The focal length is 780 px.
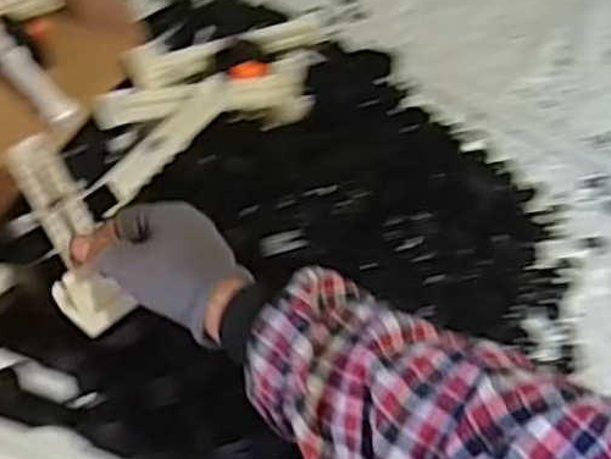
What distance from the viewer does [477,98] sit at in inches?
32.30

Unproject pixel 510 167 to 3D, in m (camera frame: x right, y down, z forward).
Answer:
(0.206, -0.062, 0.771)

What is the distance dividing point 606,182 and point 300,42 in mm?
342

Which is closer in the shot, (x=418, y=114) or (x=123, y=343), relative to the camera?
(x=123, y=343)

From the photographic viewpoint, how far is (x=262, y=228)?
0.695 meters

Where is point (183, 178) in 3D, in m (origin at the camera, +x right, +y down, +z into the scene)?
(-0.114, -0.049, 0.745)

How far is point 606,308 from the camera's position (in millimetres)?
697

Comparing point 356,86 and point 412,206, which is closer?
point 412,206

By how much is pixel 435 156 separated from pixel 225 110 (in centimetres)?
21.1

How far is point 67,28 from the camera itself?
0.806 metres

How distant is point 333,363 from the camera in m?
0.440

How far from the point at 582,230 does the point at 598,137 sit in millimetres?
108

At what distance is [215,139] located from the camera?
2.577ft

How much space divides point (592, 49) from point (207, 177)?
0.439 m

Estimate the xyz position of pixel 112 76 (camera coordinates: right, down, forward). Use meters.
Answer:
(-0.199, -0.159, 0.816)

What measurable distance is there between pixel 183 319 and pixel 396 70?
42.8 centimetres

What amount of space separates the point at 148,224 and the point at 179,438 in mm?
174

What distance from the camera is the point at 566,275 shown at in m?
0.714

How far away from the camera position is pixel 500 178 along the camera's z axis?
75.0 cm

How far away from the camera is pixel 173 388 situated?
609 millimetres

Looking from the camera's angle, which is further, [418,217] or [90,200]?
[418,217]

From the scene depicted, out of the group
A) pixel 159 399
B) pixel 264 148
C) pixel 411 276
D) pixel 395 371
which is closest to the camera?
pixel 395 371

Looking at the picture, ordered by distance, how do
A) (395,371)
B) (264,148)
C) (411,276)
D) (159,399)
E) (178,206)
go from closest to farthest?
(395,371) < (178,206) < (159,399) < (411,276) < (264,148)
